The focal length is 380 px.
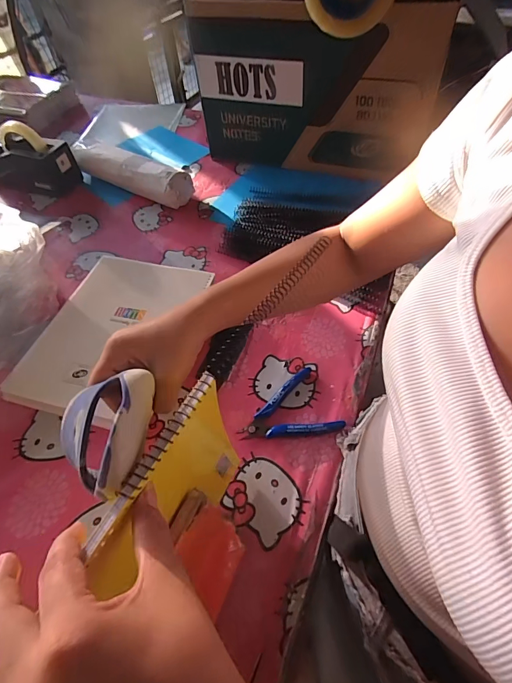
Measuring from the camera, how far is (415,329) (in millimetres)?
264

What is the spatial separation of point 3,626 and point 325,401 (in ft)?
1.191

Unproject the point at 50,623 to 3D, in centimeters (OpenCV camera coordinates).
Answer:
(-8.6, 11.6, 17.3)

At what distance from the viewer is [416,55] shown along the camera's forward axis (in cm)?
54.8

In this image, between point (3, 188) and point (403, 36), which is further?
point (3, 188)

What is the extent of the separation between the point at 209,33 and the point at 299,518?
0.757 m

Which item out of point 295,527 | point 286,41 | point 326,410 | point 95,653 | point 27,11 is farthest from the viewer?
point 27,11

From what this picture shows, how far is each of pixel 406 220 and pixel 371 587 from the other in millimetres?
298

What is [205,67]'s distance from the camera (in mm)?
676

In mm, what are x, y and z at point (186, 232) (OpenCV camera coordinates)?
(-130, -206, 690)

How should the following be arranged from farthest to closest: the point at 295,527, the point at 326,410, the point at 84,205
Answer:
the point at 84,205, the point at 326,410, the point at 295,527

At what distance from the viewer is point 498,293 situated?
194mm

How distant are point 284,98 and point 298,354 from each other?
49.2 centimetres

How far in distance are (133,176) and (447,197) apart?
67.0cm

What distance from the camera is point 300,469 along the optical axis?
442mm

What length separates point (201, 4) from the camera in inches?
23.75

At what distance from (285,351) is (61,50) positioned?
2.585 m

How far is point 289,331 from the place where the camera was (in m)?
0.547

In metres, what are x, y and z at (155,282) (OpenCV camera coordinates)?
(-0.157, -0.096, 0.590)

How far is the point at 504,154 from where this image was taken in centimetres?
19.3

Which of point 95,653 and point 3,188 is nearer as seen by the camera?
point 95,653

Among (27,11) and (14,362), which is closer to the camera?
(14,362)

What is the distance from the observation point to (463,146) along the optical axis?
223 millimetres
